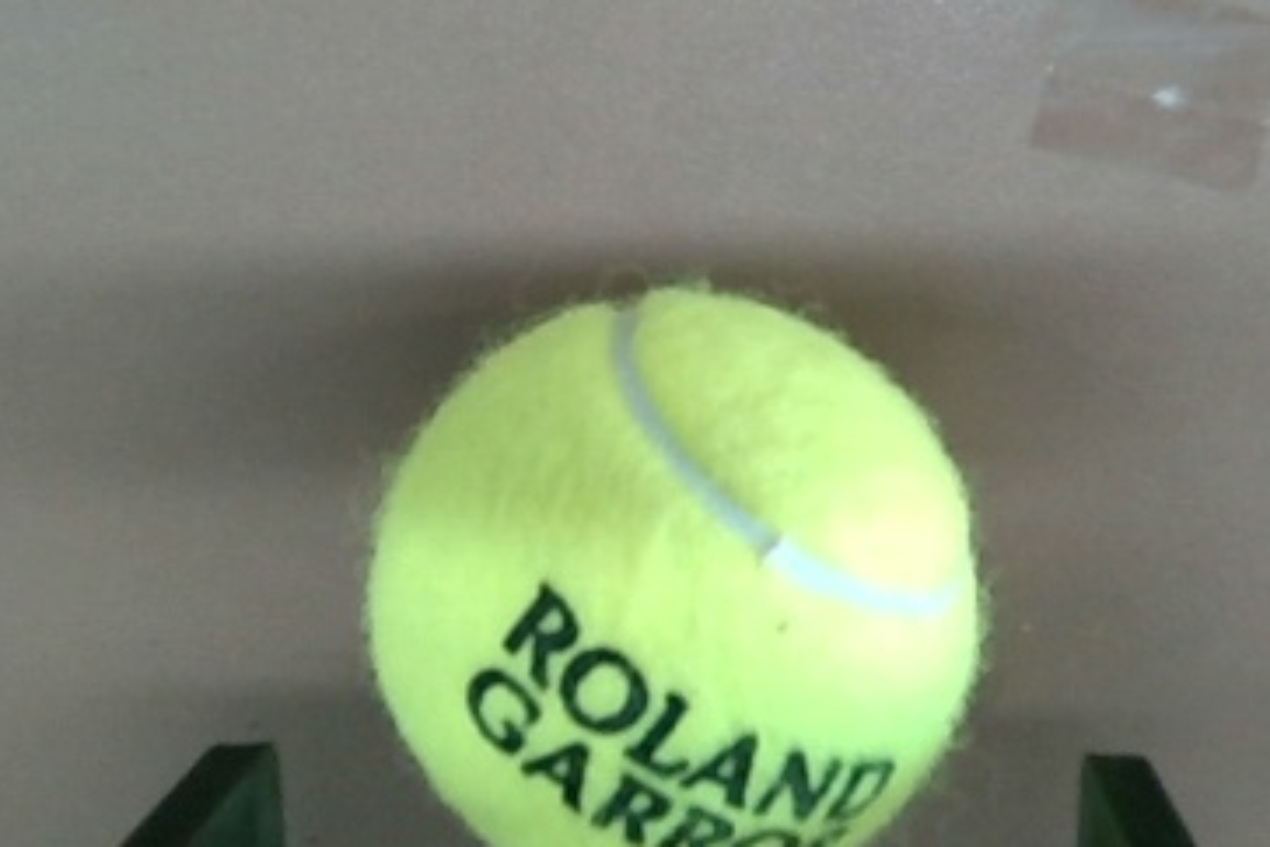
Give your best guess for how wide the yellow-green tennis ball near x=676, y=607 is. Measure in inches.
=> 2.5 inches
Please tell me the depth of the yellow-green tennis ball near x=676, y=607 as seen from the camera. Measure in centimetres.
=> 12.5 centimetres
